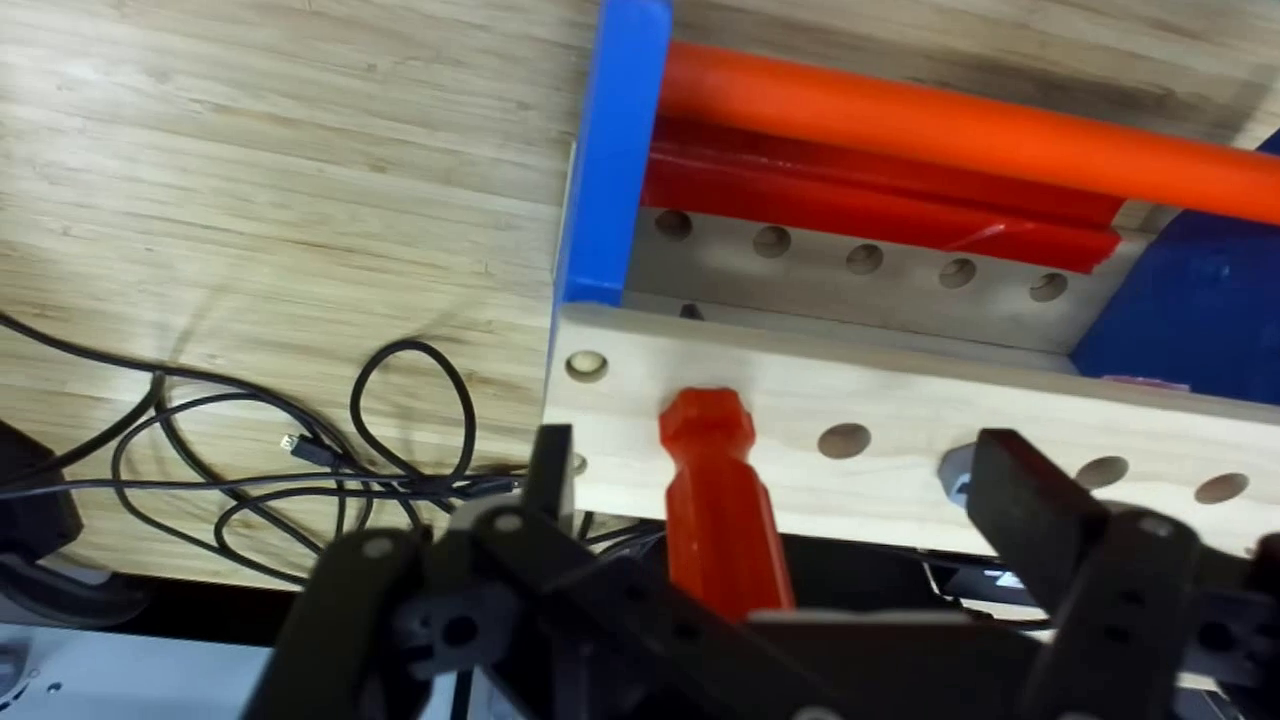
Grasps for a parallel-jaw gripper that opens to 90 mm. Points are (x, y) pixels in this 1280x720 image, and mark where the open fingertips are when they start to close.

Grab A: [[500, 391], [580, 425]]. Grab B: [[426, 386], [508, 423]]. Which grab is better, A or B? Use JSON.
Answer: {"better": "B", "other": "finger_hits_object"}

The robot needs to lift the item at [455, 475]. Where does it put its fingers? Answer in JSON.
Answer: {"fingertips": [[430, 420], [496, 439]]}

